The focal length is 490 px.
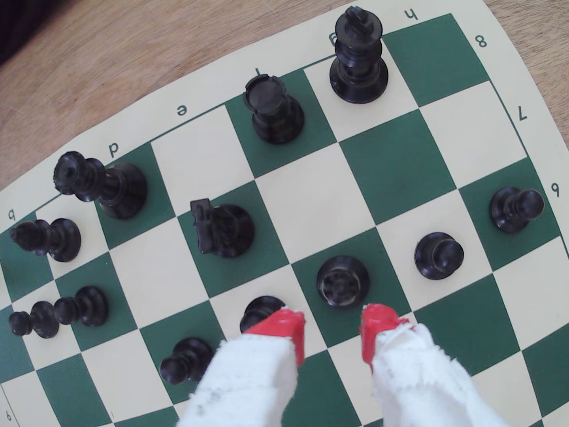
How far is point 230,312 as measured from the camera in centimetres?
19.3

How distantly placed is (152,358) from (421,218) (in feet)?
0.418

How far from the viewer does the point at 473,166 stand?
0.608 ft

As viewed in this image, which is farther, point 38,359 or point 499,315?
point 38,359

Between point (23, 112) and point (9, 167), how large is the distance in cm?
3.1

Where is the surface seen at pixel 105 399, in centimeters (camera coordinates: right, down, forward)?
(-8.5, 8.6, 19.7)

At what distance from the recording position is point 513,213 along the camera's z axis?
0.170 metres

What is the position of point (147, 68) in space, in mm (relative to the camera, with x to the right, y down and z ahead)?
(-65, -68, 211)

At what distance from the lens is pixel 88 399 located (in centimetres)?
19.9

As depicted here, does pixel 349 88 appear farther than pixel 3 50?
No

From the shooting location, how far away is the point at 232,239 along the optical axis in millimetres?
180

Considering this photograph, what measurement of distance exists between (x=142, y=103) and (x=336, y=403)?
0.155 metres

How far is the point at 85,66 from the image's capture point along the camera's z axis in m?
0.217

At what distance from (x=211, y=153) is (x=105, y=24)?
9.9cm

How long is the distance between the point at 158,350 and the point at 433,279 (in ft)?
0.386

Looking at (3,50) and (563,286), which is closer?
(563,286)

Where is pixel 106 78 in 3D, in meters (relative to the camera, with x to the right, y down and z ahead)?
(-0.088, -0.066, 0.214)

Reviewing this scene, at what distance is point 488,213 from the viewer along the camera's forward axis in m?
0.182

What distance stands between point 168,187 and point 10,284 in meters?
0.106

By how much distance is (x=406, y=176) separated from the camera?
0.620ft

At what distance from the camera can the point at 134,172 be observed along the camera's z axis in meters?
0.200
